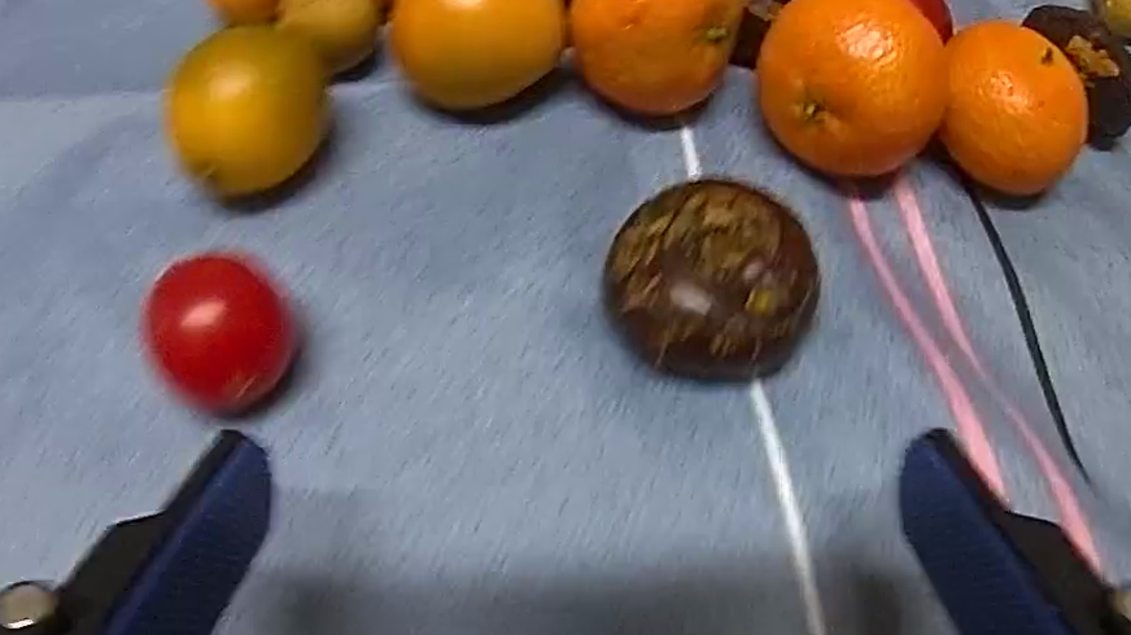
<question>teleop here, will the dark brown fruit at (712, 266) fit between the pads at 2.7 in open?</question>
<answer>Yes.</answer>
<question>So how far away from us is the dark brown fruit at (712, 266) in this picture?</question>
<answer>5.7 in.</answer>
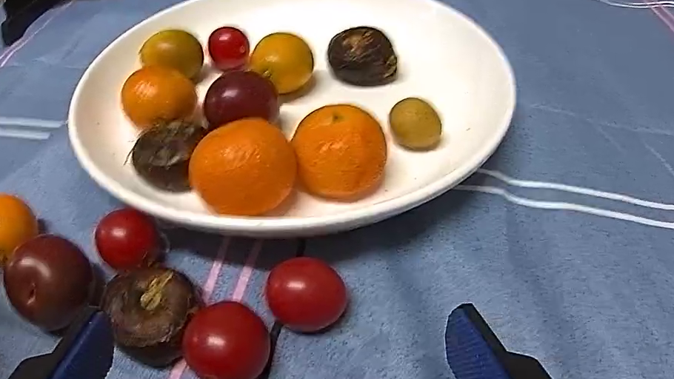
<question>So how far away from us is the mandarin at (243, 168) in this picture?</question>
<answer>7.1 in.</answer>
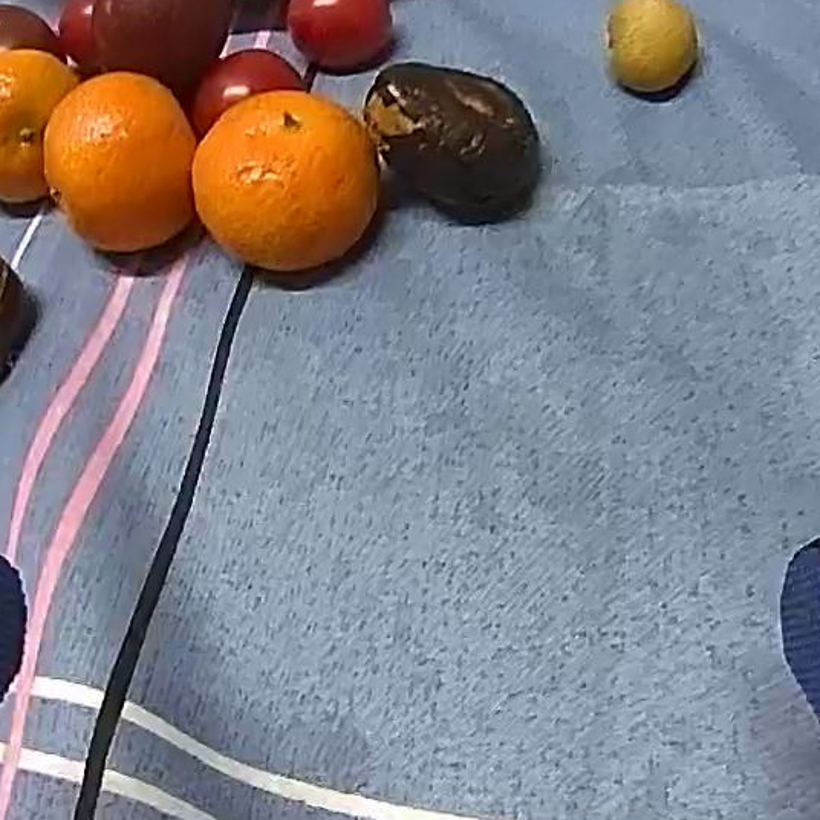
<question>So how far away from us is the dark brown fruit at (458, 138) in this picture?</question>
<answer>8.3 in.</answer>
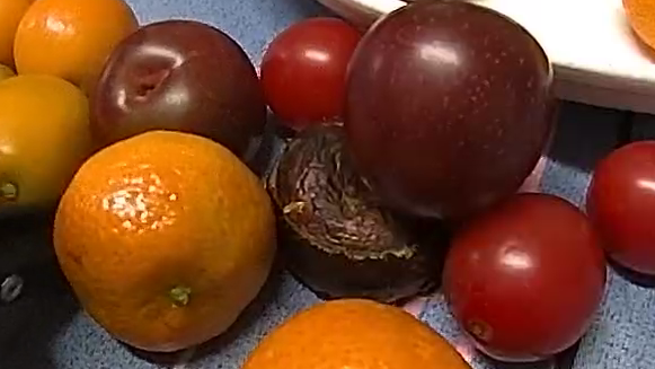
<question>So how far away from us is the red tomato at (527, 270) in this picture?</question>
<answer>4.6 in.</answer>
